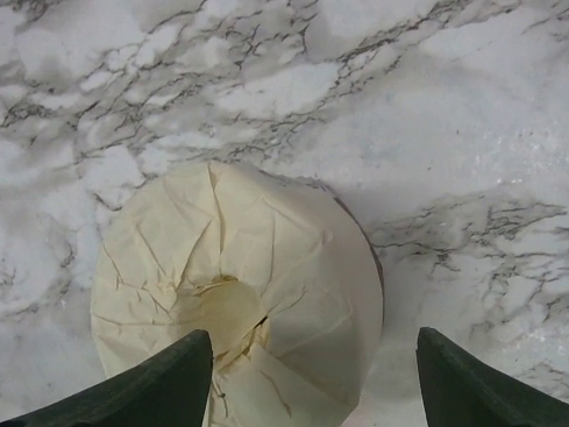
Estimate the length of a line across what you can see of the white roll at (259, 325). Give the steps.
True size: about 11.1 cm
Endpoints: (96, 273), (370, 361)
Apparent size = sqrt((370 - 96)^2 + (361 - 273)^2) = 288 px
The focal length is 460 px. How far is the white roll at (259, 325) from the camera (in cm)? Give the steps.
Depth = focal length * true size / apparent size = 460 * 11.1 / 288 = 17.7 cm
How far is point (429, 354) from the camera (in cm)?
12.9
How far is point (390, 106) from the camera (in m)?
0.25
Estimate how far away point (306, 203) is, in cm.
16.5
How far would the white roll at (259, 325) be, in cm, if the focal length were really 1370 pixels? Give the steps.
Depth = focal length * true size / apparent size = 1370 * 11.1 / 288 = 52.8 cm
